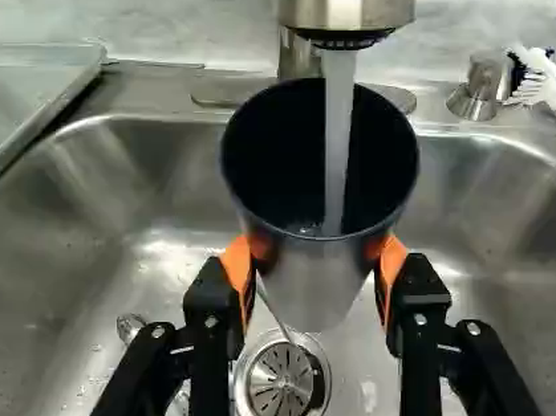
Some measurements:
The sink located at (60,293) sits 39 cm from the camera.
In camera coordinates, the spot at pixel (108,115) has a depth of 37 cm.
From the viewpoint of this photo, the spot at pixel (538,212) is 30 cm away.
